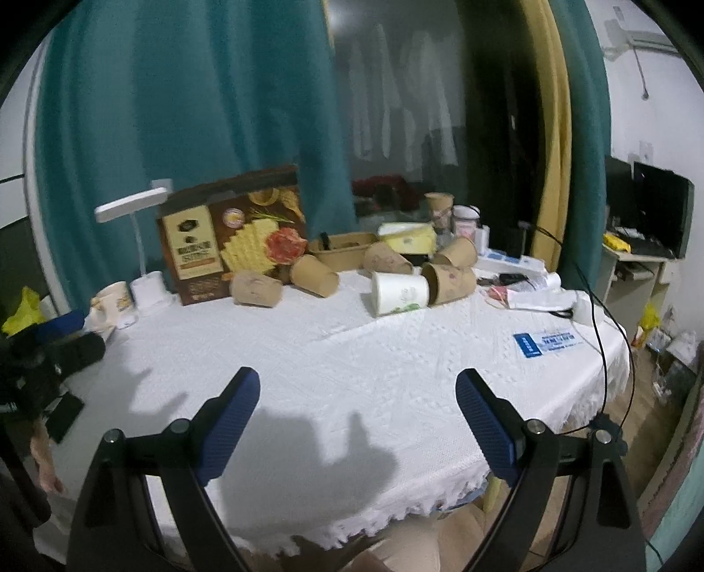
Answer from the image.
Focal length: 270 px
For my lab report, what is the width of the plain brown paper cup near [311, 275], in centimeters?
6.3 cm
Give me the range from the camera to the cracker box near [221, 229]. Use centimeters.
50.6 cm
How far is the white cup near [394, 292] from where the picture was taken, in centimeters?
41.8 cm
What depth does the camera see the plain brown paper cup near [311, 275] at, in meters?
0.522 m
